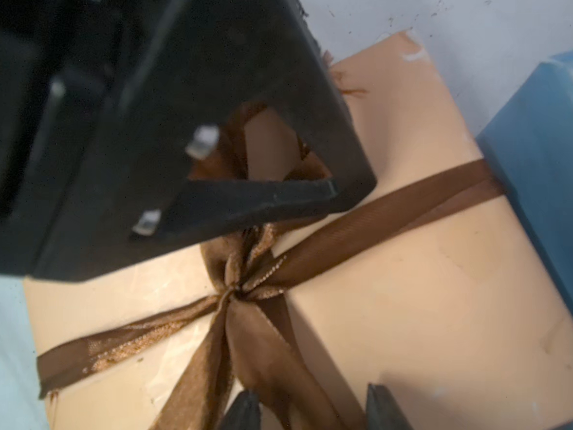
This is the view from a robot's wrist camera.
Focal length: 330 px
1. So how far away from us is pixel x=87, y=346 in this picture? I need it in cm. Answer in a sentence.
It's 11.6 centimetres away.
2. So how far away from us is pixel x=401, y=266 in this picture? I need it in cm. Answer in a sentence.
It's 9.9 centimetres away.
3. So how far away from us is pixel x=536, y=369 in this picture? I need it in cm. Answer in a sentence.
It's 8.6 centimetres away.
4. So how far away from us is pixel x=335, y=428 in this picture? I need it in cm. Answer in a sentence.
It's 8.7 centimetres away.
5. So how far away from us is pixel x=263, y=416 in this picture? I need it in cm. Answer in a sentence.
It's 9.4 centimetres away.
6. So how far away from us is pixel x=419, y=311 in this picture? I need it in cm. Answer in a sentence.
It's 9.6 centimetres away.
7. Compute the depth of pixel x=487, y=269 in camera coordinates. I need it in cm. Tell me briefly.
Approximately 9.5 centimetres.
8. How far is pixel x=335, y=428 away from pixel x=536, y=369? I need it in cm. Answer in a sentence.
It's about 5.8 centimetres.
